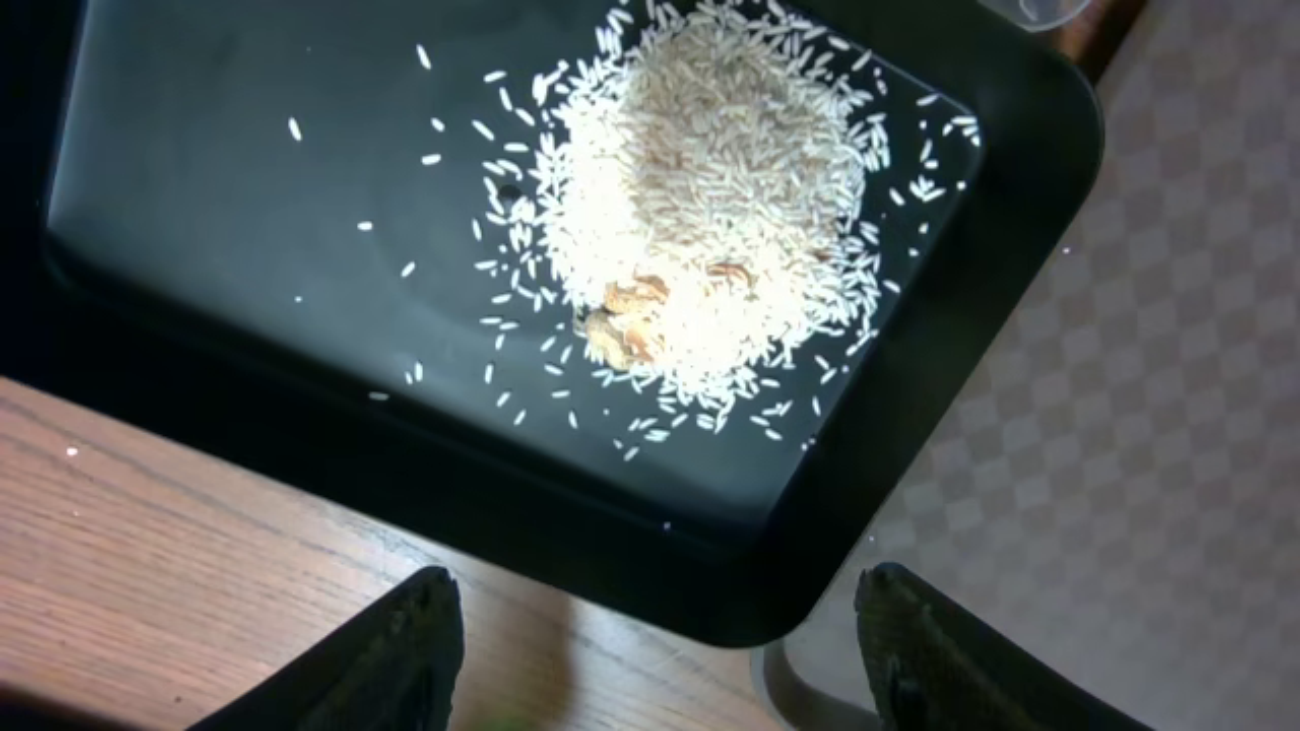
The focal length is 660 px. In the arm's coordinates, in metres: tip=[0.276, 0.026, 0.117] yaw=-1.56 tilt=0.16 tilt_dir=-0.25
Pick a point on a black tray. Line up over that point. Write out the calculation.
Black tray: pixel (697, 545)
Where the gripper would land: (636, 358)
Gap right in the picture ≈ 0.021 m
Gap up in the picture ≈ -0.071 m
Picture right, in the arm's axes = (cos(yaw), sin(yaw)) = (cos(-1.56), sin(-1.56)) = (0.011, -1.000)
Picture up, in the arm's axes = (-sin(yaw), cos(yaw)) = (1.000, 0.011)
Move = gap right × picture right + gap up × picture up = 0.021 × (0.011, -1.000) + (-0.071) × (1.000, 0.011) = (-0.071, -0.022) m
Goal = tip + move = (0.276, 0.026) + (-0.071, -0.022) = (0.205, 0.004) m
Distance to move = √((-0.071)² + (-0.022)²) = 0.074 m
Lined up already (within 0.02 m)? 0.074 ≥ 0.02, so no
